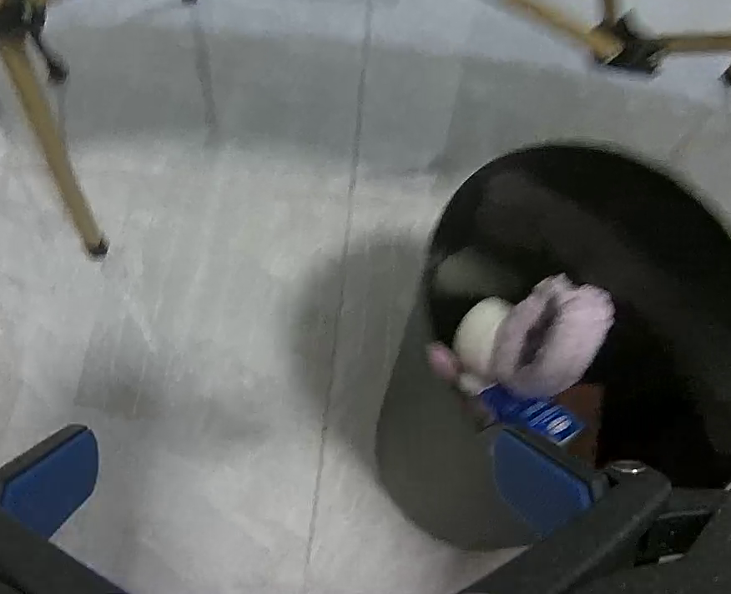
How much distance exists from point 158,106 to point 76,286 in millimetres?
251

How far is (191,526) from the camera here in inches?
19.27

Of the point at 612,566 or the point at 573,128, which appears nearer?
the point at 612,566

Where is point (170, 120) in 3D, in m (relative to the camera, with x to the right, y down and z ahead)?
(-0.225, -0.207, 0.682)

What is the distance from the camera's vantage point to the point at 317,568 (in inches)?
19.12

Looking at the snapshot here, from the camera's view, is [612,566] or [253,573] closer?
[612,566]

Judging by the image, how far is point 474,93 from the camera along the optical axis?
741 mm

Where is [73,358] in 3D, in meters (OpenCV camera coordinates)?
(-0.276, 0.060, 0.545)

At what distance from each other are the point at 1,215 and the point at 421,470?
533 mm

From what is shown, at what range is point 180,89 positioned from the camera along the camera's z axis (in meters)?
0.704

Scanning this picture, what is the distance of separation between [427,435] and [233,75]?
1.825ft

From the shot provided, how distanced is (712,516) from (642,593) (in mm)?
26

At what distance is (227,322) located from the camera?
0.576 meters

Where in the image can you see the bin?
(425, 456)

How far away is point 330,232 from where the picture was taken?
0.632m

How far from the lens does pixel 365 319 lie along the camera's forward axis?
59.2cm

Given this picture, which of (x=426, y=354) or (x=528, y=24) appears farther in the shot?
(x=528, y=24)

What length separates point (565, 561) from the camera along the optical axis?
7.0cm
